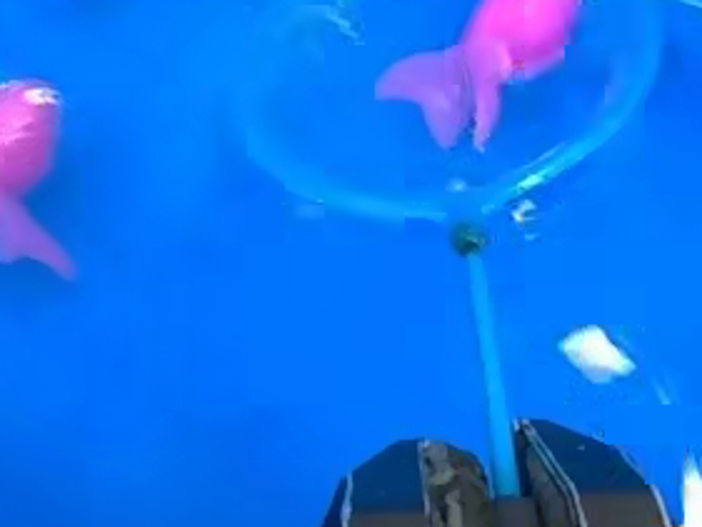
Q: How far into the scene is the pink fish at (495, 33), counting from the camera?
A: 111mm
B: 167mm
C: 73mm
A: B
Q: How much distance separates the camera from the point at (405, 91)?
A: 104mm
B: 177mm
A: B
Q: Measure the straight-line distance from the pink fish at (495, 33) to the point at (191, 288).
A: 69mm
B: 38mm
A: A
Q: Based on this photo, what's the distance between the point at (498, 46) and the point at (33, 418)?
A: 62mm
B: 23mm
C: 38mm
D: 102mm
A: D
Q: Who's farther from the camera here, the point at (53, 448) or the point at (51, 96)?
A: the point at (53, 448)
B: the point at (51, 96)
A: B
